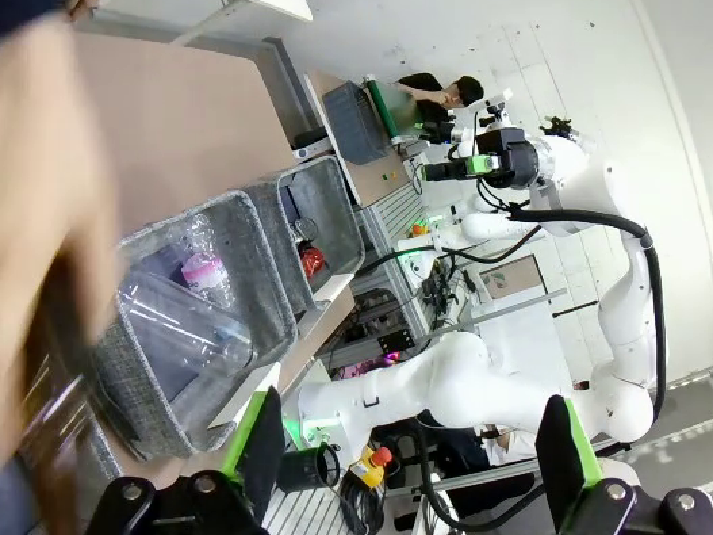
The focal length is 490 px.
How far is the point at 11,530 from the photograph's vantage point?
0.965 feet

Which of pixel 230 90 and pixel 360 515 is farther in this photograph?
pixel 360 515

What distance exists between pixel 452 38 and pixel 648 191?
1.585 meters

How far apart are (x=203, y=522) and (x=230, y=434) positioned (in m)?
0.434

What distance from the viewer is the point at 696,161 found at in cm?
256.4

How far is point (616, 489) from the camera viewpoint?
0.089m

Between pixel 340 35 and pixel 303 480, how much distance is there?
2.856 m

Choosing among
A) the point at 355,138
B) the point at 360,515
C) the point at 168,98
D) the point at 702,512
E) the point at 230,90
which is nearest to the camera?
the point at 702,512

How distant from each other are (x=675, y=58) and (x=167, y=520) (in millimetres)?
3298

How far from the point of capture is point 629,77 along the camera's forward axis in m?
2.569

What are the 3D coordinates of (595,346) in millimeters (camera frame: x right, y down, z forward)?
(1694, 547, 3162)

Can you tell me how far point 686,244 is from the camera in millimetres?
2751

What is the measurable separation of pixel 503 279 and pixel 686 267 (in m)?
1.440

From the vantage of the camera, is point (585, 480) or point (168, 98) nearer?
point (585, 480)

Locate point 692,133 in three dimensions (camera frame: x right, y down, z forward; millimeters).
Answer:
(2096, -871, 2505)

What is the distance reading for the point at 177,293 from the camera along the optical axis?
1.961 ft

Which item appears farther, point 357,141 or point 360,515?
point 357,141

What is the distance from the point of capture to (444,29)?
2.798 metres

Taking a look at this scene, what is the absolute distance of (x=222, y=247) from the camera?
653mm

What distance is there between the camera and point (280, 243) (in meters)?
0.722

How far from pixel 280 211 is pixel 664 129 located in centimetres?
289.3

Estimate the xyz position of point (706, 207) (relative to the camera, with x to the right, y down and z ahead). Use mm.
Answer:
(2272, -414, 2611)

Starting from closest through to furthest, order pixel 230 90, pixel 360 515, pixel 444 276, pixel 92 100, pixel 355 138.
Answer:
pixel 92 100
pixel 230 90
pixel 360 515
pixel 355 138
pixel 444 276
